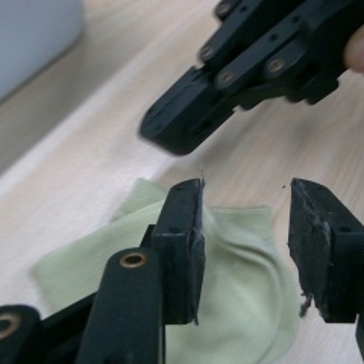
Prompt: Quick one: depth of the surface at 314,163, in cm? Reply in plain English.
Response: The surface at 314,163 has a depth from the camera of 19.9cm.

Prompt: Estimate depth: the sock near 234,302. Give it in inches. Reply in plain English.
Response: Seen from the camera, the sock near 234,302 lies at a depth of 6.3in.

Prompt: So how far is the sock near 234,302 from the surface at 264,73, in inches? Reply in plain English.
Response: The real-world distance between the sock near 234,302 and the surface at 264,73 is approximately 4.2in.

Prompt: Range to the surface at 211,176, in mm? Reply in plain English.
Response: In camera coordinates, the surface at 211,176 has a depth of 190mm.

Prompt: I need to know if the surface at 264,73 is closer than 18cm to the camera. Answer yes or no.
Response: Yes

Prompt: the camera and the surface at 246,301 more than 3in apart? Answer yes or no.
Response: Yes

